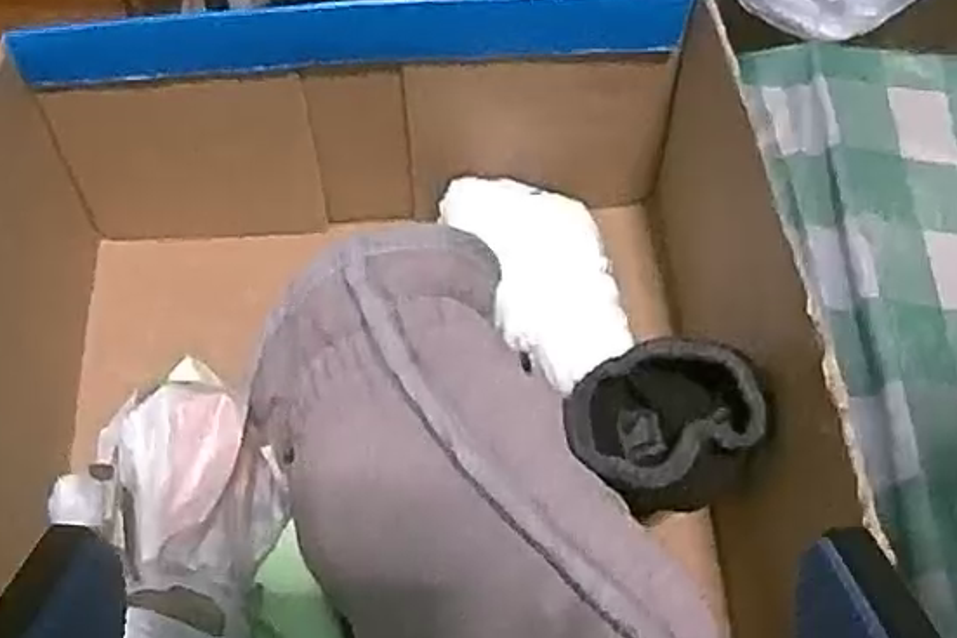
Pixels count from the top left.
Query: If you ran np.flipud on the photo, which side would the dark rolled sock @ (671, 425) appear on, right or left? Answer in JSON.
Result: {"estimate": "right"}
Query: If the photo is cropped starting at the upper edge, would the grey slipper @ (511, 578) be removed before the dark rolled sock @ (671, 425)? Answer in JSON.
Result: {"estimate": "no"}
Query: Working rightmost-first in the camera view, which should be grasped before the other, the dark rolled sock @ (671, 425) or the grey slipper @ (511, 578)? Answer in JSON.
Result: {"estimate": "the dark rolled sock"}
